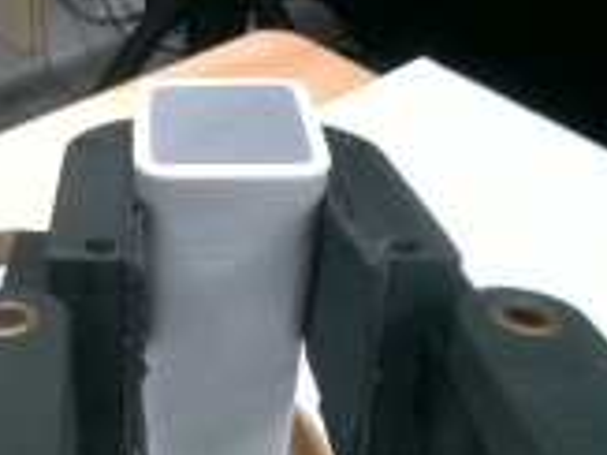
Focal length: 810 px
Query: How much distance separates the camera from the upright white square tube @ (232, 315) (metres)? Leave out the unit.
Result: 0.10
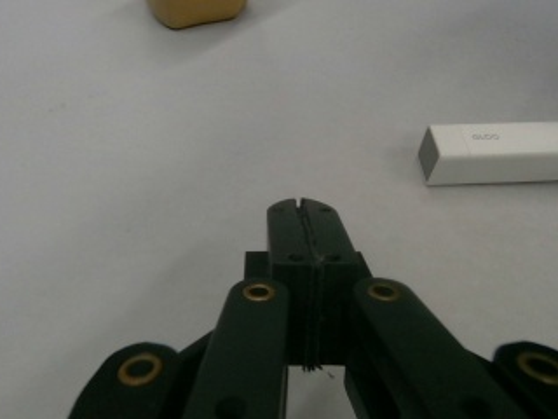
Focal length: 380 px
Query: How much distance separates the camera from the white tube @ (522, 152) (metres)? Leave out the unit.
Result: 0.15
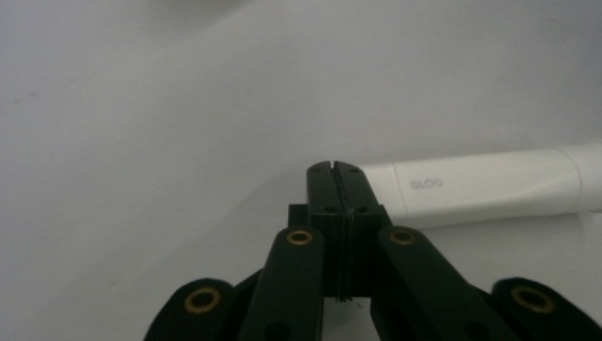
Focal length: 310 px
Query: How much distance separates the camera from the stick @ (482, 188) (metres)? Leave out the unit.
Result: 0.10
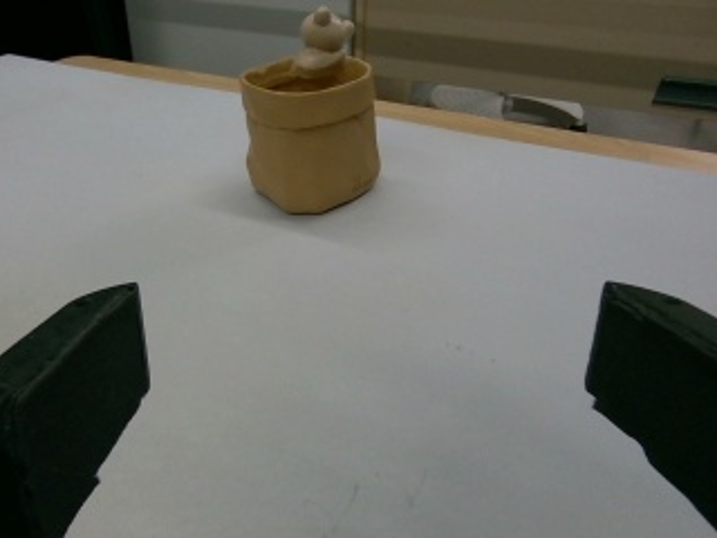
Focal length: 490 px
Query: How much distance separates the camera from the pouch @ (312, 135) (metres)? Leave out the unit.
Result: 0.26
